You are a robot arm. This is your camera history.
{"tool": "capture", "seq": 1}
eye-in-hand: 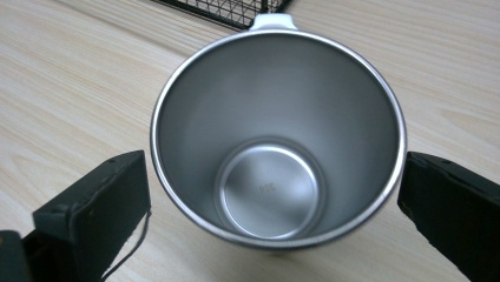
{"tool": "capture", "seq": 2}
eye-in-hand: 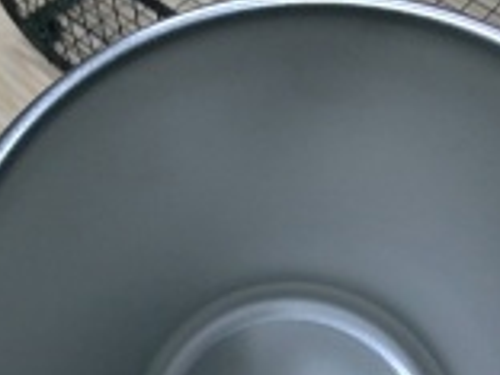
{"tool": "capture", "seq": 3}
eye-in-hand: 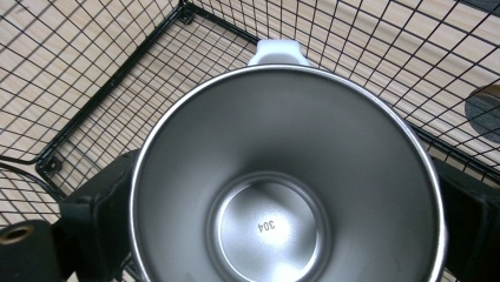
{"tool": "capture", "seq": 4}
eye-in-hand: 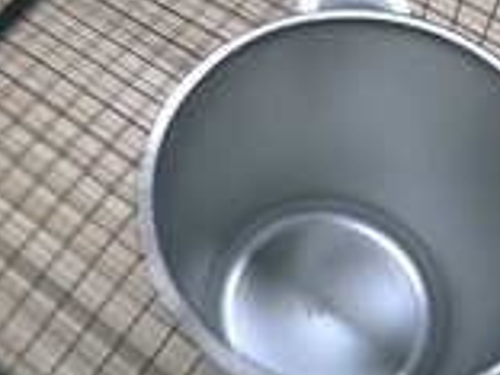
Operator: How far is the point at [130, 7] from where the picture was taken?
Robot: About 11.9 in
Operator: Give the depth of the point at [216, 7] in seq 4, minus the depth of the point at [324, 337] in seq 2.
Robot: 7.6 in
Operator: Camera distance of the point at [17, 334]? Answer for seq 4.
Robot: About 9.6 in
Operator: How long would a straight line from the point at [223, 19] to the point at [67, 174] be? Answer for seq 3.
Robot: About 7.6 in
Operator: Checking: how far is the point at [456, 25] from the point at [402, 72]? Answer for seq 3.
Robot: About 2.6 in
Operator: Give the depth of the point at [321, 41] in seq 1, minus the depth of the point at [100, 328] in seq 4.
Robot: -5.4 in
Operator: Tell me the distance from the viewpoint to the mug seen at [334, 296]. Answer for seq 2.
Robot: About 4.1 in
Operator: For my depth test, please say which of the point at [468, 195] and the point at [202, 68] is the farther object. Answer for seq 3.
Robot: The point at [202, 68]
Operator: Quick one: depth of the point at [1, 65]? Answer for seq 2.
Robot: About 14.8 in
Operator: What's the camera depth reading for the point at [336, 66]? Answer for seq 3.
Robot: About 8.6 in
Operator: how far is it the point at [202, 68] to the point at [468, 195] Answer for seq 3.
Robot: About 8.3 in
